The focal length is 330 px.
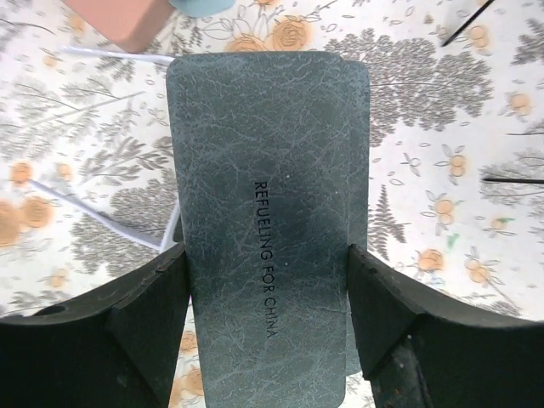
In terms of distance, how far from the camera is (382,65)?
0.257 metres

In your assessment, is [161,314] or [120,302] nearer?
[120,302]

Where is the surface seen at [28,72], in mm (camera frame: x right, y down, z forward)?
(-224, -123, 300)

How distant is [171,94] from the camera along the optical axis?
4.26 inches

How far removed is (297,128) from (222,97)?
1.10 inches

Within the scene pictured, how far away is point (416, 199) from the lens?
0.857ft

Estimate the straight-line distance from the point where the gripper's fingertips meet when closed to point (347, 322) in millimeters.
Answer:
51

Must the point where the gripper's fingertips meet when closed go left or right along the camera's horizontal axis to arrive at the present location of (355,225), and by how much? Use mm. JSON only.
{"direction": "right", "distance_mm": 41}

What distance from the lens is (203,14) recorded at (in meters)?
0.272

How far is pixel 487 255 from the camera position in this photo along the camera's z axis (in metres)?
0.257

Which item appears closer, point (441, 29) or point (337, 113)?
point (337, 113)

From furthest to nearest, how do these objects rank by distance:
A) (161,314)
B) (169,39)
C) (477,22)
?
(169,39), (477,22), (161,314)

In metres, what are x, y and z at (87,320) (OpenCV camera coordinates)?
(-0.035, 0.021, 0.062)

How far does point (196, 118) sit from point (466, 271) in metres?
0.246

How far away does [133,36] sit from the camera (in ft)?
0.848

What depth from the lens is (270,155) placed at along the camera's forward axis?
11.8cm

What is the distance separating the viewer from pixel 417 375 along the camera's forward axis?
72 mm

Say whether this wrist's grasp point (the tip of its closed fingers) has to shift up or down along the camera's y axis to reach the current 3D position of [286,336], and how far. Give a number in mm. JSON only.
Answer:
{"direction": "down", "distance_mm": 36}

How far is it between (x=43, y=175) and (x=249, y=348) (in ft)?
0.908

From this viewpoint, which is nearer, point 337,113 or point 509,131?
point 337,113

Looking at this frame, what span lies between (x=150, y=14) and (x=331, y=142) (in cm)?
22.0

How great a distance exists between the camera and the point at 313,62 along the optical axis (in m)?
0.111

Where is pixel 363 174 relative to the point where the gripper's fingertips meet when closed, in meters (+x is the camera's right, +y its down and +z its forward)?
(0.045, -0.035, 0.008)

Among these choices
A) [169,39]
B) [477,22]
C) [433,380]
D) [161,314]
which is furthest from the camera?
[169,39]

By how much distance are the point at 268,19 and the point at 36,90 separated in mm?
219

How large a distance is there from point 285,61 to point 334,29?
0.182m

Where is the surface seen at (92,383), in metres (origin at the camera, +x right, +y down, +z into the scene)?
(-0.036, 0.035, 0.065)
